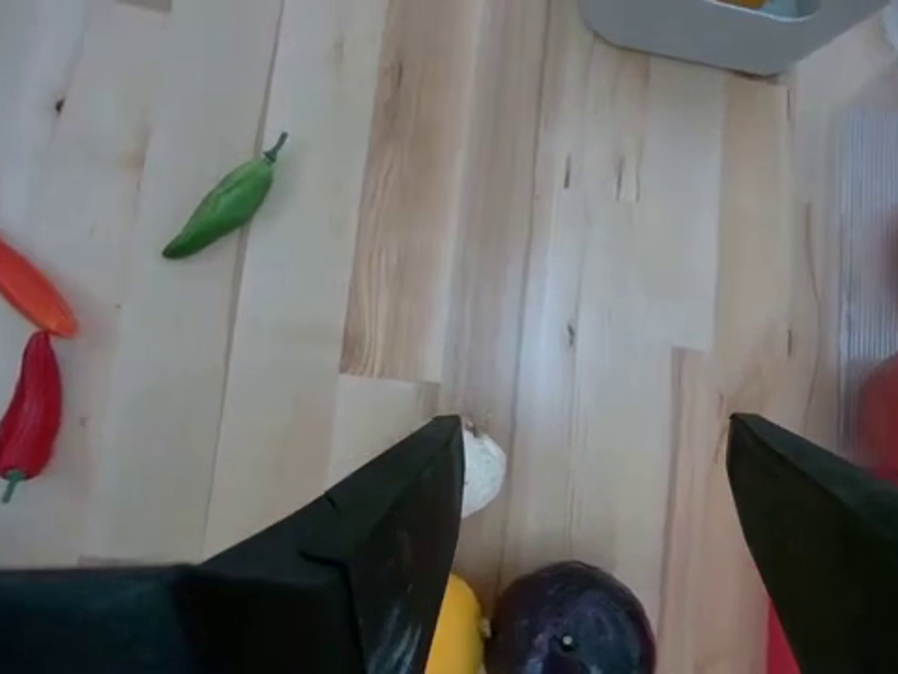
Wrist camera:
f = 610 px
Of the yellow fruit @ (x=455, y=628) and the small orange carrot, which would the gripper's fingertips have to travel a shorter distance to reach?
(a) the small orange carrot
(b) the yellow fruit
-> b
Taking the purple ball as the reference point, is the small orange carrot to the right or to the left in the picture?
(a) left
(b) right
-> a
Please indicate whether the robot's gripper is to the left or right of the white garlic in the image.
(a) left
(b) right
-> b
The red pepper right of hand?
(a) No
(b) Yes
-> a
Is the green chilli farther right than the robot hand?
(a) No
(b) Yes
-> a
